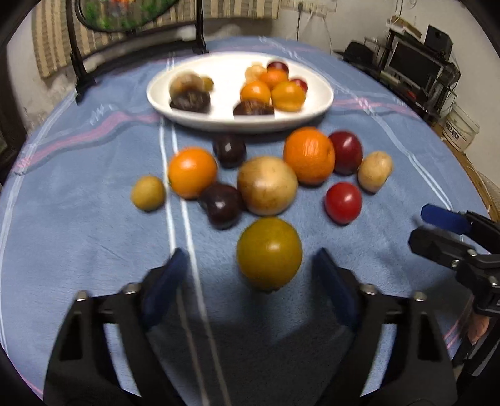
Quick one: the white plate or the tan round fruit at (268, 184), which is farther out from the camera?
white plate
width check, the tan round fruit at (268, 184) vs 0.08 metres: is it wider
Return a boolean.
False
